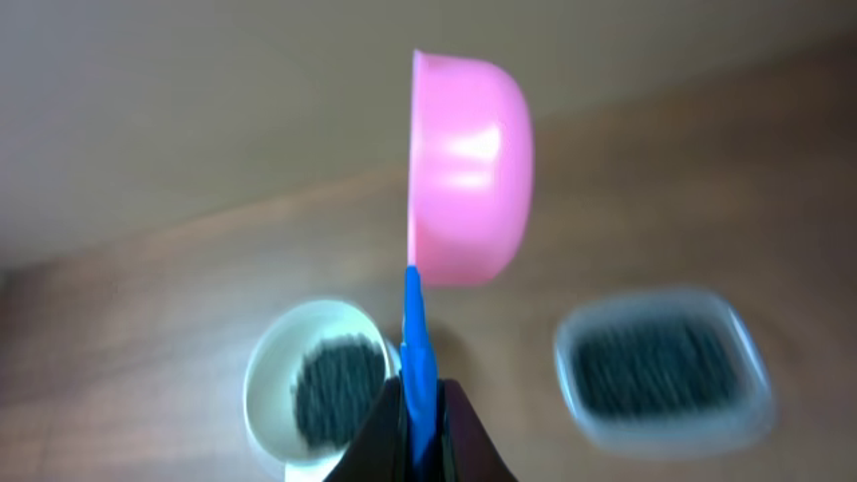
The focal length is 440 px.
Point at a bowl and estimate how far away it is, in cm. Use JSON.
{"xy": [706, 433], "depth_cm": 35.4}
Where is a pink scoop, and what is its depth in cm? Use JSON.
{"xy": [472, 133], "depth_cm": 12.9}
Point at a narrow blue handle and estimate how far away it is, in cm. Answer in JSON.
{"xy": [418, 352], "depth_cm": 8.0}
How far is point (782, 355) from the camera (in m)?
0.412
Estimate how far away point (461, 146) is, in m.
0.128
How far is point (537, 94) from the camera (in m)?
0.562
